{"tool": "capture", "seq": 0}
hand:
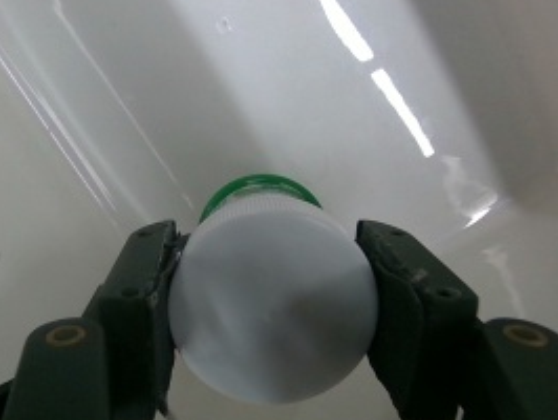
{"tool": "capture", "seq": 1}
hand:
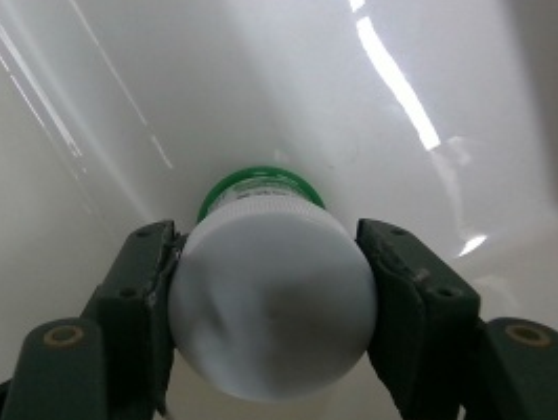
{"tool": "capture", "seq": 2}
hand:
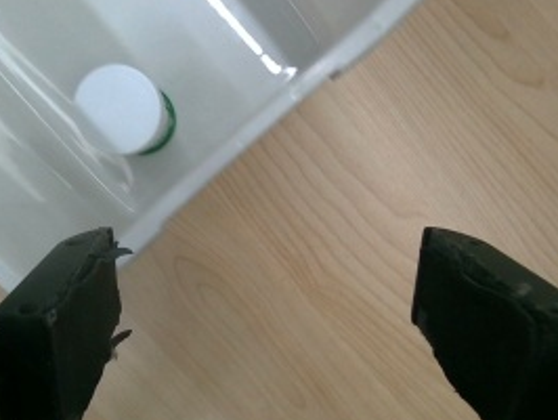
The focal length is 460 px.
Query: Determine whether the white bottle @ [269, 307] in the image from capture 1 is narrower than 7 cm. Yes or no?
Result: Yes.
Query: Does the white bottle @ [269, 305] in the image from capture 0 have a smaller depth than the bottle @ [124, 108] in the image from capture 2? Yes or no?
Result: Yes.
